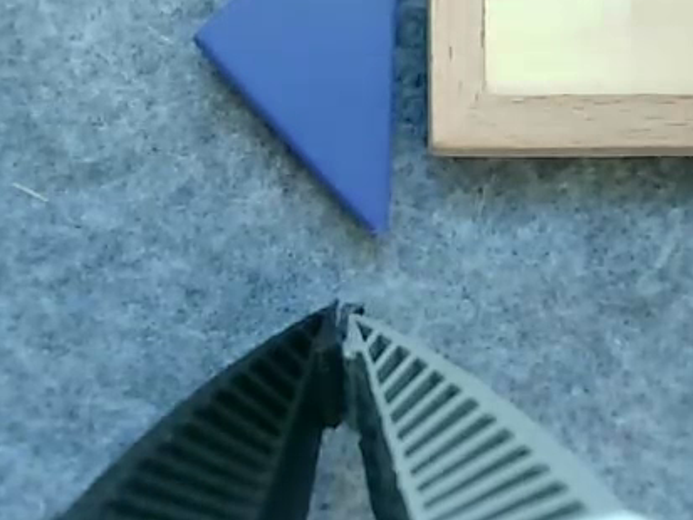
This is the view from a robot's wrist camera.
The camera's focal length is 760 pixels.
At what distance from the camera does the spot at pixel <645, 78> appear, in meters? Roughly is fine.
0.13 m
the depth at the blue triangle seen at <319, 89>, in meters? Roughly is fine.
0.13 m
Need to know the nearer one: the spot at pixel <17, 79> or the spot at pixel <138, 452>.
the spot at pixel <138, 452>
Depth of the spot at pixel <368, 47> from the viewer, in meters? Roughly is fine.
0.13 m
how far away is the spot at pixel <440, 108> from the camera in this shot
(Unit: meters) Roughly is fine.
0.13 m
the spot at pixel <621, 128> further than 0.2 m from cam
no
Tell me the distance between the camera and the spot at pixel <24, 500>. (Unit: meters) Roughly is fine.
0.14 m
